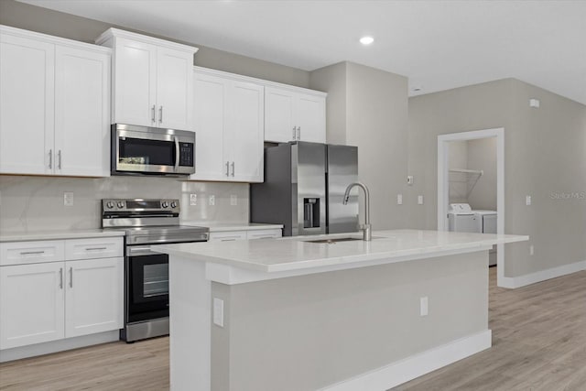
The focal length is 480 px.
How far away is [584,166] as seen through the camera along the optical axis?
8.00 m

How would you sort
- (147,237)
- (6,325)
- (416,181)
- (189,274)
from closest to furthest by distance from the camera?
1. (189,274)
2. (6,325)
3. (147,237)
4. (416,181)

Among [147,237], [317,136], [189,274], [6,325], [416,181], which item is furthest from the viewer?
[416,181]

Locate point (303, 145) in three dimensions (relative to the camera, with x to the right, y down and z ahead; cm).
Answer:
(10, -49, 465)

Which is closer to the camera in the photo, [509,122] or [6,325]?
[6,325]

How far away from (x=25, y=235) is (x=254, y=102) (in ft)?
8.14

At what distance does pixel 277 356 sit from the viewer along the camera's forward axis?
7.68 ft

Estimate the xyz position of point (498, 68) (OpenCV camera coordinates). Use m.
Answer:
(2.44, -1.51, 5.68)

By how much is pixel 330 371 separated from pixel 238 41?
334 cm

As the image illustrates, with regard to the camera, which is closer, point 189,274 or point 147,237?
point 189,274

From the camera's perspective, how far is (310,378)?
2.47 m

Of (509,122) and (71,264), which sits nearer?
(71,264)

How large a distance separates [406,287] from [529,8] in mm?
2574

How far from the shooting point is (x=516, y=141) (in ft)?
20.4

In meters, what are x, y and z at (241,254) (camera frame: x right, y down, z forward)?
(-0.24, 0.27, 2.20)

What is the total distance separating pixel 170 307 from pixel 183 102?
7.28 feet

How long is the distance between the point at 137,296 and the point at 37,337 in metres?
0.75

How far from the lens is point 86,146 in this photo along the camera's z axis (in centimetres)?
380

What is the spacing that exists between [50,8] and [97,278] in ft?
7.33

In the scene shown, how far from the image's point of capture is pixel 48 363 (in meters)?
3.31

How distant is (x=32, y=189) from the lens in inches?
150

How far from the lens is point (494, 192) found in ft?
28.2

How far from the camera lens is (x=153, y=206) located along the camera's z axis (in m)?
4.41
